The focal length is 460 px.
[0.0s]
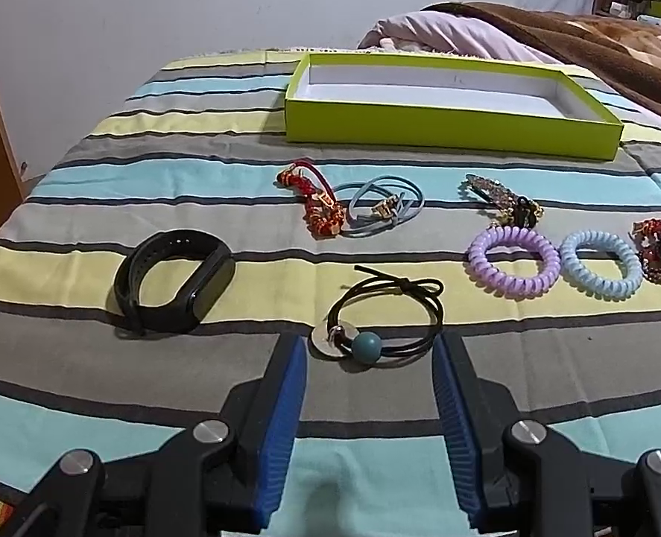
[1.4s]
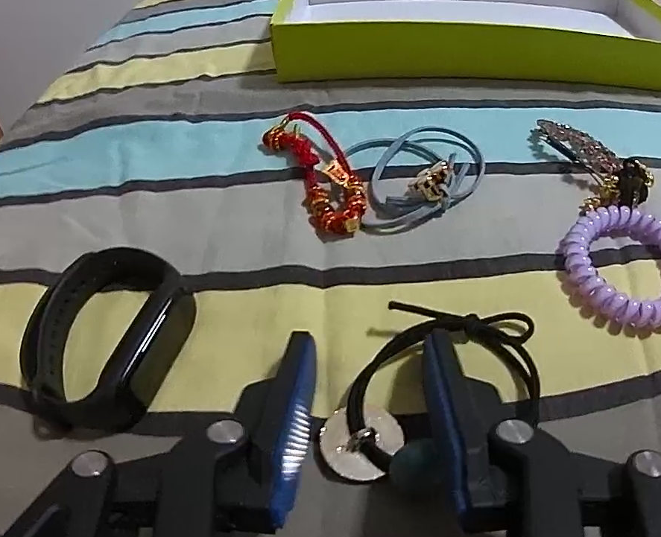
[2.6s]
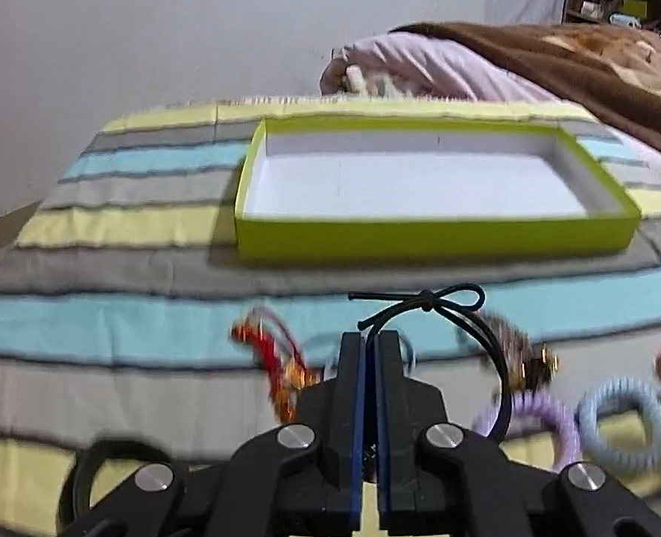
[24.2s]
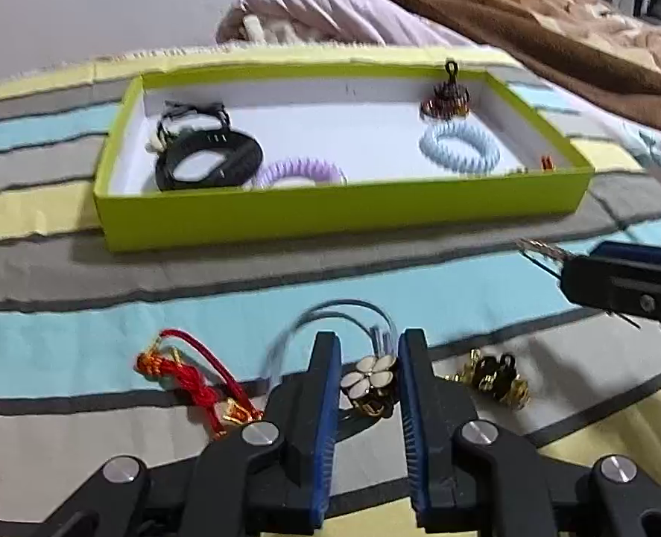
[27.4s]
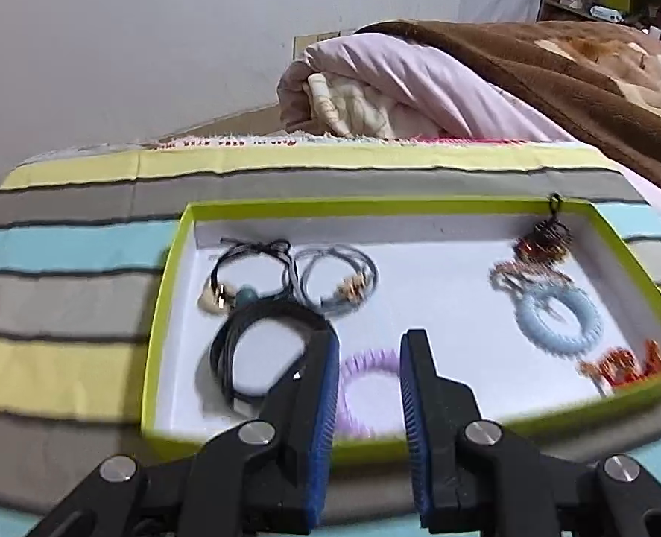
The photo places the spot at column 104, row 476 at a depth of 69 mm.
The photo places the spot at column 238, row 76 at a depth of 1250 mm.
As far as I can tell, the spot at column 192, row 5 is 1023 mm from the camera.
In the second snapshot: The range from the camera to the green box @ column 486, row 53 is 210 mm.
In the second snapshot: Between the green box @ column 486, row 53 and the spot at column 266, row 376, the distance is 191 mm.
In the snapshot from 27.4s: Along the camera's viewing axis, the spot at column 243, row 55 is 1210 mm out.
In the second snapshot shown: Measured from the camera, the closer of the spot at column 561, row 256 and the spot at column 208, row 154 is the spot at column 561, row 256.
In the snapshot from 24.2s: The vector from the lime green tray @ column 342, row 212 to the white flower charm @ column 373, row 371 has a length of 111 mm.
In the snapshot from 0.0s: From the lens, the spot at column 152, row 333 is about 199 mm away.
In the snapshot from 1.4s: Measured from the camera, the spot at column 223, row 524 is 65 mm away.
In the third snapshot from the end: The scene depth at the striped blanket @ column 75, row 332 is 237 mm.
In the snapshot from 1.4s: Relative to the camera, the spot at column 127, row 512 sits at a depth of 68 mm.
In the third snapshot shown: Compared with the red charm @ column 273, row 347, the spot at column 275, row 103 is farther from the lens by 252 mm.
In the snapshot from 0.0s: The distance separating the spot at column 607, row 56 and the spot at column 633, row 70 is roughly 56 mm.
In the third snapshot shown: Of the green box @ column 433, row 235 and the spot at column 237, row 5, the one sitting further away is the spot at column 237, row 5.
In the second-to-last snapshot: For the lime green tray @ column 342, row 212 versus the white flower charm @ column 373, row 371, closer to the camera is the white flower charm.
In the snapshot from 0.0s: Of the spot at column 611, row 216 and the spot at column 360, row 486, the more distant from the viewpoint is the spot at column 611, row 216.
